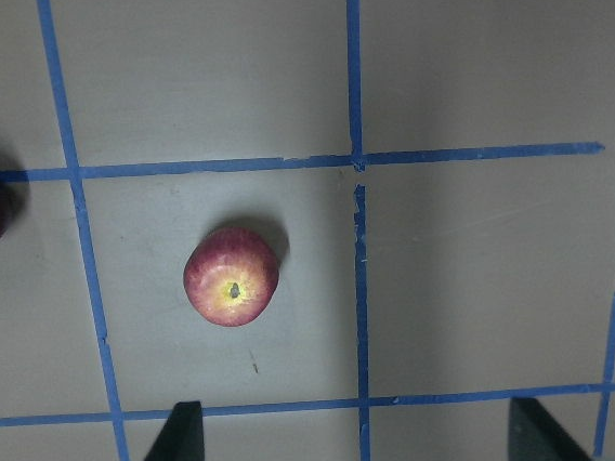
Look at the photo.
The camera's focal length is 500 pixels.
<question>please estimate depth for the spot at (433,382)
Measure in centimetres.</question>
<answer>48.5 centimetres or so.</answer>
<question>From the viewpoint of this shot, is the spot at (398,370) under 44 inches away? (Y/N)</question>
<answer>Y</answer>
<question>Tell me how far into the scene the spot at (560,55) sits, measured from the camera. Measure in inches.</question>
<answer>The spot at (560,55) sits about 15.8 inches away.</answer>
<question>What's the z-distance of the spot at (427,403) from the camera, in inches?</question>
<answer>Its depth is about 19.3 inches.</answer>
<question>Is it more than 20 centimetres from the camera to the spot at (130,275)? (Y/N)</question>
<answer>Y</answer>
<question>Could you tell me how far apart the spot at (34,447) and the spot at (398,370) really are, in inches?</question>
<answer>Straight line: 14.4 inches.</answer>
